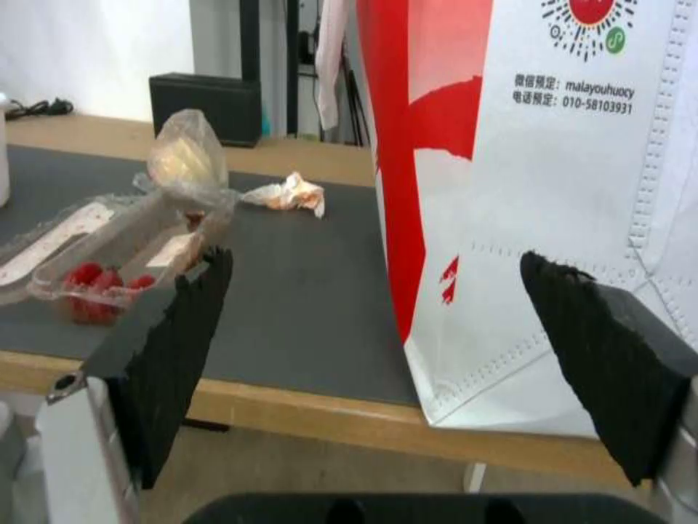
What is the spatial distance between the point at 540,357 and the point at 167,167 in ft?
1.533

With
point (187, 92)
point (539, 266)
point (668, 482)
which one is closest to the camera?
point (668, 482)

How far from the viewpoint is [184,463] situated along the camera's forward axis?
43.52 inches

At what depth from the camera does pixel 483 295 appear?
0.205 metres

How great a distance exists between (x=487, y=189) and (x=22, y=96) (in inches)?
46.75

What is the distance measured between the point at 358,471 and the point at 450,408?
100.9 centimetres

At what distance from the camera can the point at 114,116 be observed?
89.1 cm

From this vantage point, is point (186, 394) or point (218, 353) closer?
point (186, 394)

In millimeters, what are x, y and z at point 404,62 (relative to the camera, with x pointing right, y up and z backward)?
(32, 89, -211)

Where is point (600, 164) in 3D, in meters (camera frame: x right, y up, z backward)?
(0.127, 0.037, -0.179)

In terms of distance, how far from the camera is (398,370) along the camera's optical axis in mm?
273

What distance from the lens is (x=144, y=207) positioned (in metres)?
0.388

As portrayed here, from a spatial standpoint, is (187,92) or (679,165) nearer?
(679,165)

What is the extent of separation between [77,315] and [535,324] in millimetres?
333

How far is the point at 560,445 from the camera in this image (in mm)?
232

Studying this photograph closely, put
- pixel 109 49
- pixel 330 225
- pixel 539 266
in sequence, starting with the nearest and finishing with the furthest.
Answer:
pixel 539 266 < pixel 330 225 < pixel 109 49

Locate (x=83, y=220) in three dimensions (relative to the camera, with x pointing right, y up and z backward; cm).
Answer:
(-28.7, 3.4, -37.8)

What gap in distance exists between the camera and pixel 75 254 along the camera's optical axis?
0.979 feet

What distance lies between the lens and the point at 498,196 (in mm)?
189

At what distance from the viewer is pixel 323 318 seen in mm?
316

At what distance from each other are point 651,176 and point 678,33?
49 mm

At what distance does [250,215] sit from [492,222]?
1.126 ft

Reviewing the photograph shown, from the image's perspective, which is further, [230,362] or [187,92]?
[187,92]
